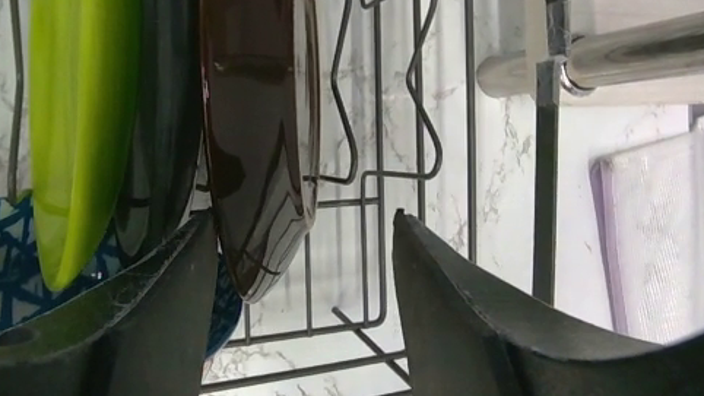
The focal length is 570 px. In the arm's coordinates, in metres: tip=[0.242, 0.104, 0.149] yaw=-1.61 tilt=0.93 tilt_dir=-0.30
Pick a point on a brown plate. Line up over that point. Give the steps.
Brown plate: at (260, 66)
Going straight down, the gripper lands at: (291, 224)
Error right in the picture ~ -0.013 m
Error up in the picture ~ 0.042 m
Picture right, in the arm's axes = (cos(yaw), sin(yaw)) = (cos(-1.61), sin(-1.61)) = (-0.039, -0.999)
Picture up, in the arm's axes = (-sin(yaw), cos(yaw)) = (0.999, -0.039)
Move = error right * picture right + error up * picture up = -0.013 * (-0.039, -0.999) + 0.042 * (0.999, -0.039) = (0.042, 0.011) m
New position = tip + move = (0.242, 0.104) + (0.042, 0.011) = (0.284, 0.115) m
Length of the move = sqrt(0.042**2 + 0.011**2) = 0.043 m
Lined up before moving (within 0.02 m)? 0.043 >= 0.02, so no
